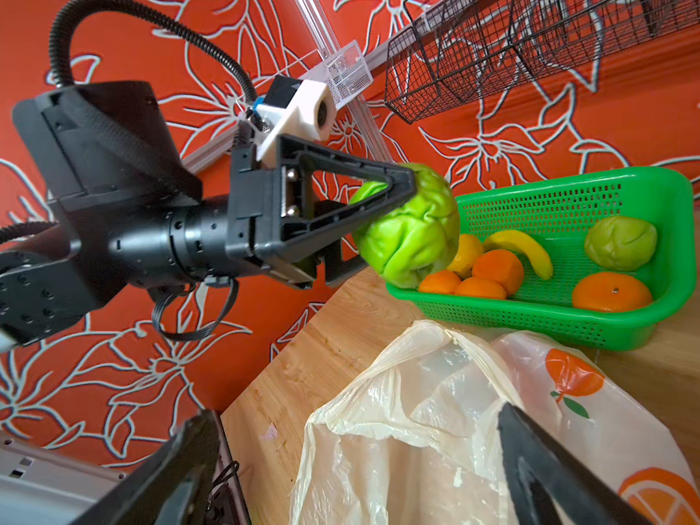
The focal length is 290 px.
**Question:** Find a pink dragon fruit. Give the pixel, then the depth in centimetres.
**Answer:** No pink dragon fruit in this image.

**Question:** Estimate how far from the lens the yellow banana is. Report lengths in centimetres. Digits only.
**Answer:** 45.7

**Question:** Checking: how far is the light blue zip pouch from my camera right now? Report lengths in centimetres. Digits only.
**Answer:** No light blue zip pouch in view.

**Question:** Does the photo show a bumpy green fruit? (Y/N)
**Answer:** Y.

